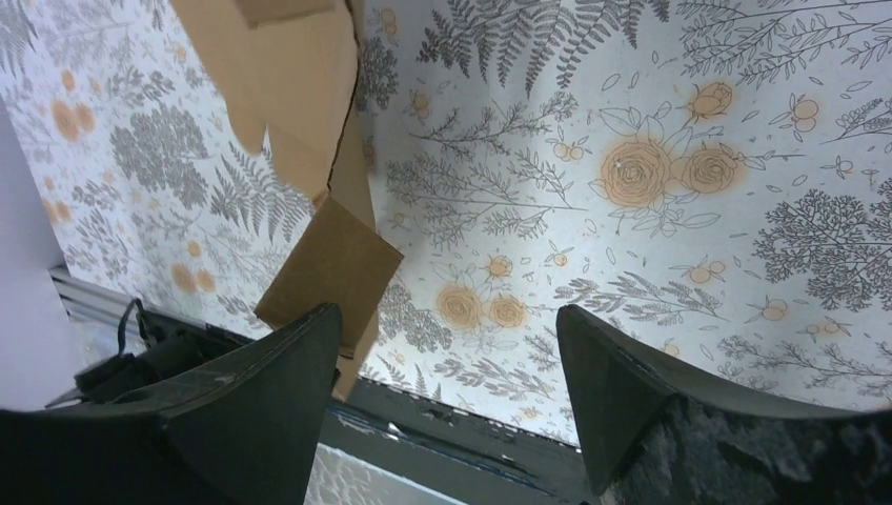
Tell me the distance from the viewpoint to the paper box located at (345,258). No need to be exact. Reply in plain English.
Depth: 154 mm.
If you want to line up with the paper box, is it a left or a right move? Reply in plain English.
It's left for the paper box.
